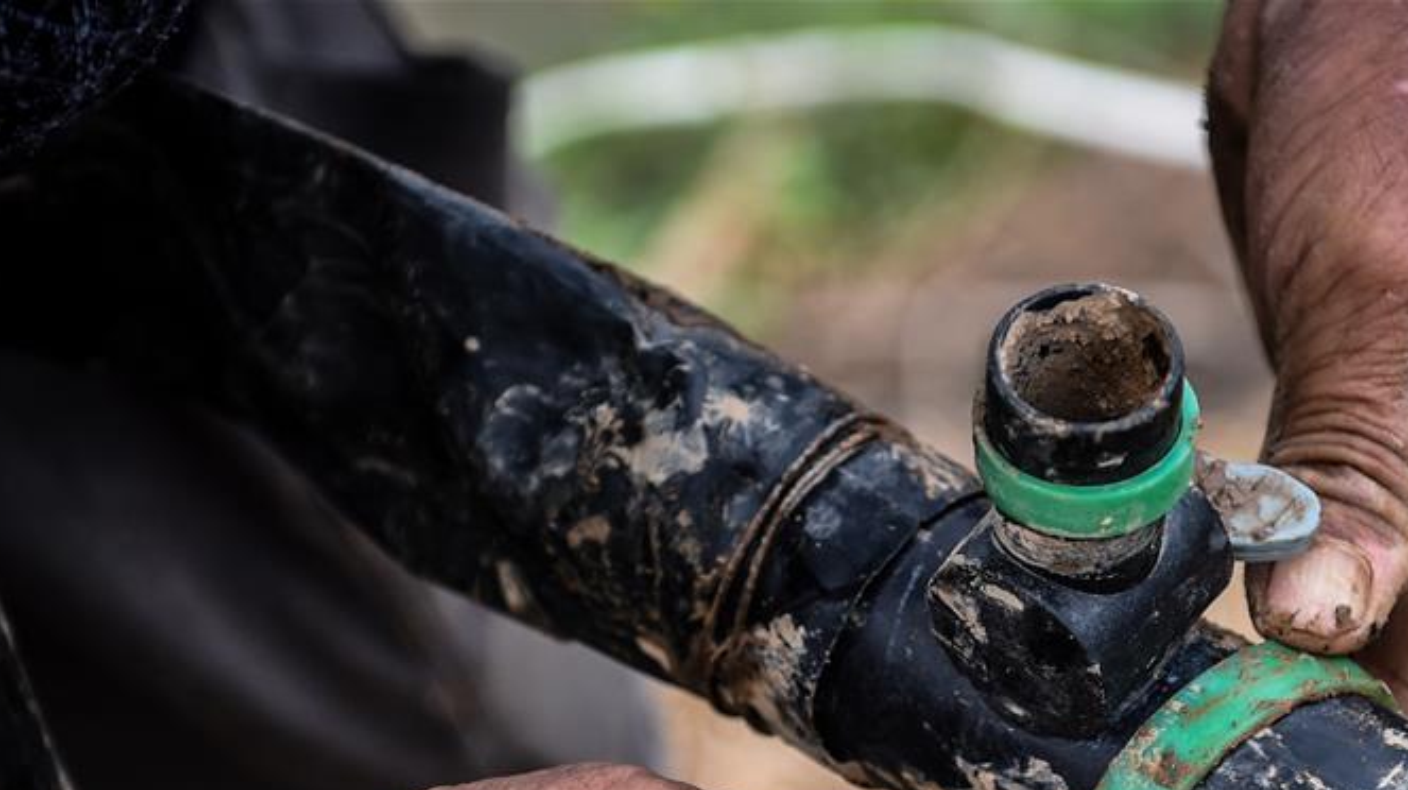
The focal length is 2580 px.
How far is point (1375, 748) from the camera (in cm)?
43.4
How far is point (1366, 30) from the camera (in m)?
0.497
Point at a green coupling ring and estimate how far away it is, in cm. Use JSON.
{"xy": [1186, 761], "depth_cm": 43.2}
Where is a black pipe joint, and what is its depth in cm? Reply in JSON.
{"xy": [1075, 623], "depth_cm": 42.2}
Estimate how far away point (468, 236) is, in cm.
48.2
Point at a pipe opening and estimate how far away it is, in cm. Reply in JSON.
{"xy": [1082, 385], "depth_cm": 41.8}
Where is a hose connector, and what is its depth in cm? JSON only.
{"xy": [1082, 512], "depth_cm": 40.5}
